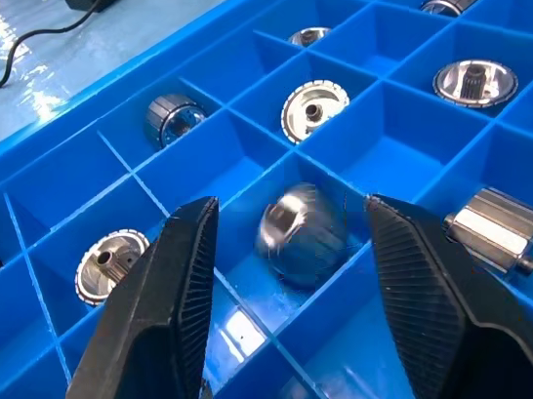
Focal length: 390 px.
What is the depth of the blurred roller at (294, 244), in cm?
15.0
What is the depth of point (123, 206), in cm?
17.7
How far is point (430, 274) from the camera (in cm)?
6.8
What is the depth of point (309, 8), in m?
0.247
